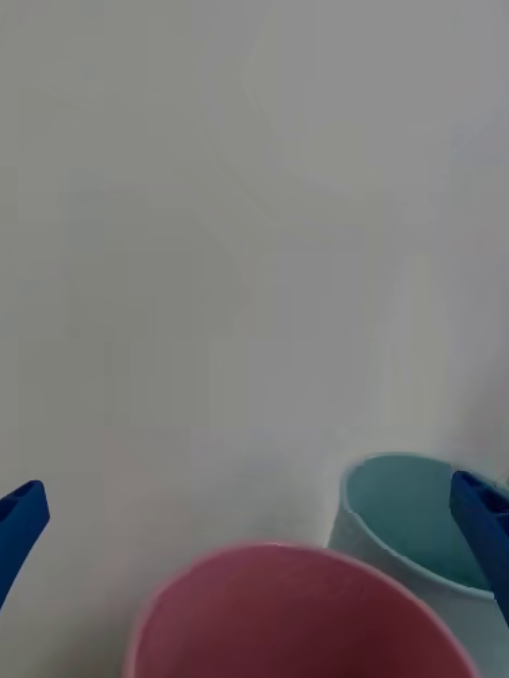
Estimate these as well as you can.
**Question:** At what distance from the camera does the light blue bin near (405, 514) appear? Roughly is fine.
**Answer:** Approximately 18 inches.

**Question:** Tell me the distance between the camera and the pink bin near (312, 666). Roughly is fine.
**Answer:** Its depth is about 13 inches.

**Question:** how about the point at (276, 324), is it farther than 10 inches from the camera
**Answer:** Yes

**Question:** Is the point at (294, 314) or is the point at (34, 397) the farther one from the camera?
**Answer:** The point at (294, 314) is further.

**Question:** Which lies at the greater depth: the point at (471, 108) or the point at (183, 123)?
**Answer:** That would be the point at (471, 108).

